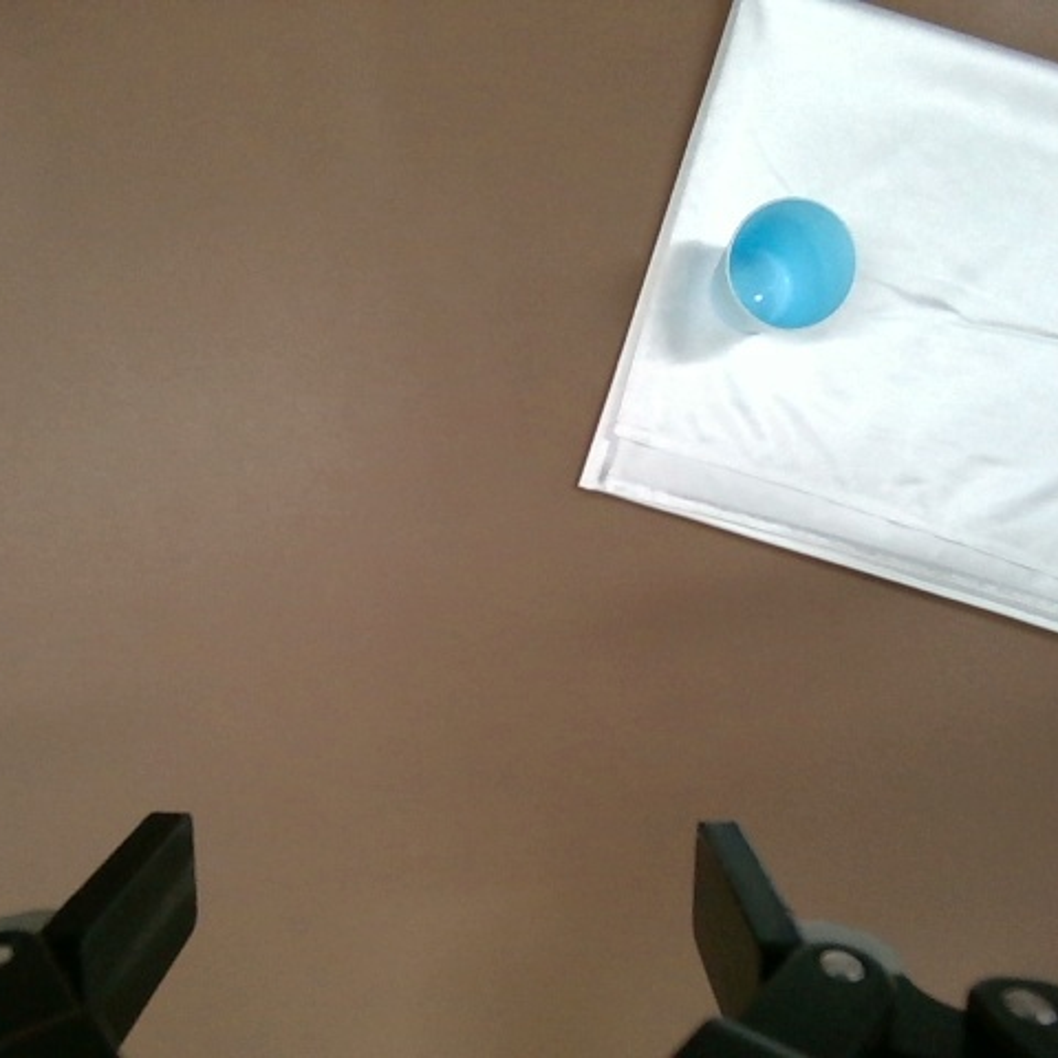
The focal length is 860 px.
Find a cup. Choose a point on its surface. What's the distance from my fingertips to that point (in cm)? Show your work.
Where the fingertips would meet: pixel (447, 861), depth ≈ 16.4 cm
Cup: pixel (792, 263), depth ≈ 56.4 cm
Forward = object depth - fingertip depth = 56.4 - 16.4 = 40.0 cm
Right of the fingertips ≈ 20.4 cm
Down from the fingertips ≈ -24.5 cm
Distance = √(forward² + right² + down²) = √(40.0² + 20.4² + (-24.5)²) = 51.2 cm
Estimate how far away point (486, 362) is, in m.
0.585
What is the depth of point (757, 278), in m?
0.574
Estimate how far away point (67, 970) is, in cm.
11.1
